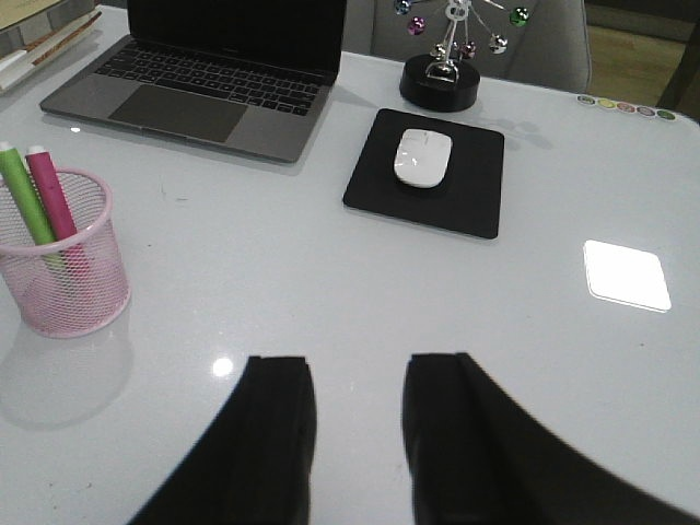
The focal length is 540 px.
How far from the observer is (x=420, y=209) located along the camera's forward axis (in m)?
0.566

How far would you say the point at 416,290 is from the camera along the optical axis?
48.7cm

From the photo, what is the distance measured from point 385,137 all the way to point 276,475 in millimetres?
609

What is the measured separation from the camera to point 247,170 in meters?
0.587

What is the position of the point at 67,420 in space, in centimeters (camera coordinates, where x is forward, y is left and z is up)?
(37.2, 19.1, -11.7)

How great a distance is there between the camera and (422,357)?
118mm

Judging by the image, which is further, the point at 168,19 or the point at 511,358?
the point at 168,19

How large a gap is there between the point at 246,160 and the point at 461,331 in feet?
0.996

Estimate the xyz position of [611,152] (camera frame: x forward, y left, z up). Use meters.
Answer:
(0.686, -0.335, 0.123)

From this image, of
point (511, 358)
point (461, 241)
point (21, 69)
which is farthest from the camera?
point (21, 69)

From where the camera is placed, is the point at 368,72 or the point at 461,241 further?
the point at 368,72

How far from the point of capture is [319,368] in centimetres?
42.0

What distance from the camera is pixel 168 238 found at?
0.502 meters

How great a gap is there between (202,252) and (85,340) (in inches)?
4.87

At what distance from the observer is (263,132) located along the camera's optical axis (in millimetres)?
624

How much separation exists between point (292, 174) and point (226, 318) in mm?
206

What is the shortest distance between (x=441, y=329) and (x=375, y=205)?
16.4cm

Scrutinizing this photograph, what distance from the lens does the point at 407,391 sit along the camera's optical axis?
0.359 feet

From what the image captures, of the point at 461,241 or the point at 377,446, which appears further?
the point at 461,241

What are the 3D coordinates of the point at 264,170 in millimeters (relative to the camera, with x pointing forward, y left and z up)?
(590, 91, 88)

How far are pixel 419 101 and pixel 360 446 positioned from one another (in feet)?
1.587

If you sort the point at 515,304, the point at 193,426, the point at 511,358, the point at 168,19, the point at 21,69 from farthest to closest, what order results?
the point at 168,19, the point at 21,69, the point at 515,304, the point at 511,358, the point at 193,426

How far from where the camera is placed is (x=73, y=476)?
347 mm
